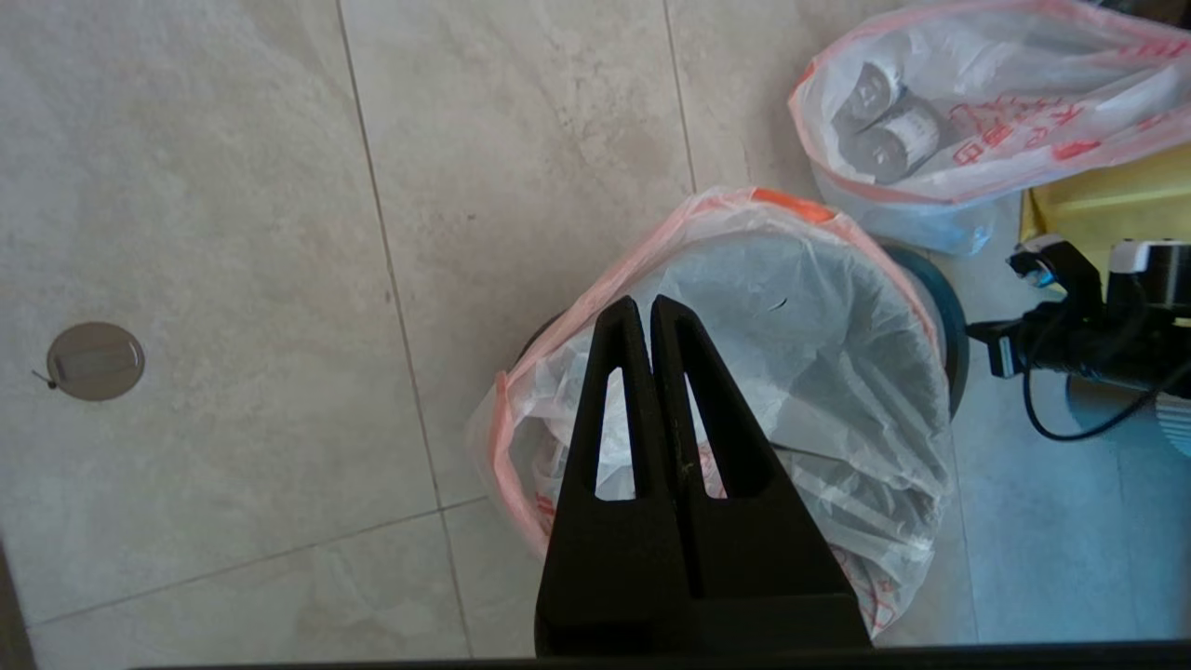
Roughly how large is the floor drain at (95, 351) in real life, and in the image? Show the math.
Actual size ≈ 6.0 cm
Endpoints: (95, 322), (95, 400)
Size in pixels = 400 − 322 = 78 px
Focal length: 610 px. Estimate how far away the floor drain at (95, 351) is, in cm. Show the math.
Distance from the camera = focal length × actual size / size in pixels = 610 × 6.0 / 78 = 46.9 cm
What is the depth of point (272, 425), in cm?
49.9
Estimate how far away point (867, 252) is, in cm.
33.0
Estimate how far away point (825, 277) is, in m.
0.327
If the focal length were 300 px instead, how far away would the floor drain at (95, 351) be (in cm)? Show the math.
Distance from the camera = focal length × actual size / size in pixels = 300 × 6.0 / 78 = 23.1 cm
